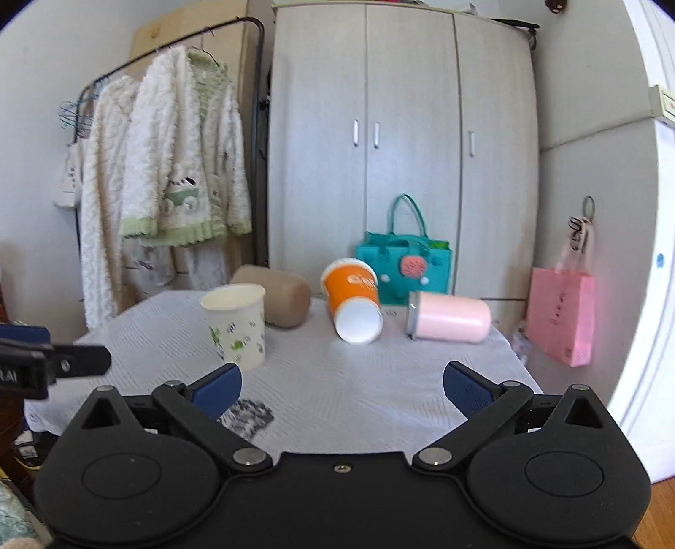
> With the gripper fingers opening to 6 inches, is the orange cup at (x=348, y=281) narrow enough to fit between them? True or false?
true
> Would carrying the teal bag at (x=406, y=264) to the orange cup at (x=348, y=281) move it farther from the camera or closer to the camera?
closer
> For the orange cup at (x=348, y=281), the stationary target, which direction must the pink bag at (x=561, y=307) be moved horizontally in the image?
left
